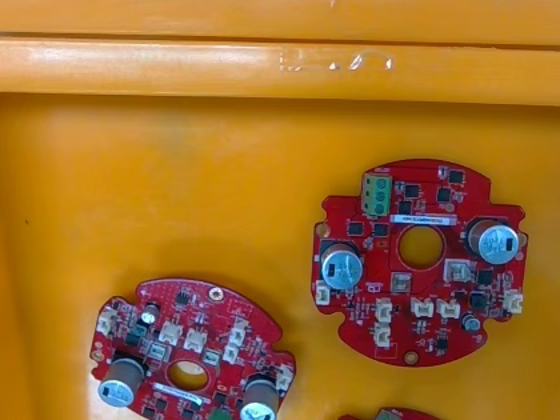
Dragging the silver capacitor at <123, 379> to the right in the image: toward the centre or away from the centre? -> toward the centre
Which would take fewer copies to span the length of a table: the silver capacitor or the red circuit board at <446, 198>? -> the red circuit board
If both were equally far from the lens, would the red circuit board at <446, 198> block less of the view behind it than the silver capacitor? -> no
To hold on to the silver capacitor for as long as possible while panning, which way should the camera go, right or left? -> left
